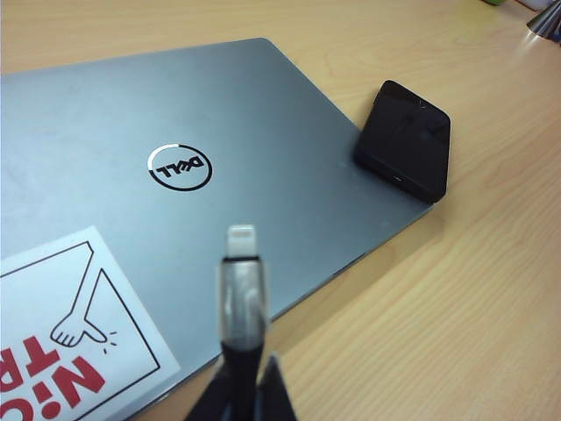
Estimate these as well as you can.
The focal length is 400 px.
Prompt: For a viewer looking at a mirror reflection of this photo, which item sits on the right-hand side, the phone at (404, 140) or the round Dell logo at (180, 167)?
1. the round Dell logo 2. the phone
Response: 1

Prompt: If this photo were mirrored by mistake, on which side of the round Dell logo at (180, 167) would the phone at (404, 140) appear, left or right?
1. left 2. right
Response: 1

Prompt: If the image were rotated by two quarter turns, would the laptop at (159, 149) sit on the right or left?
1. left 2. right
Response: 2

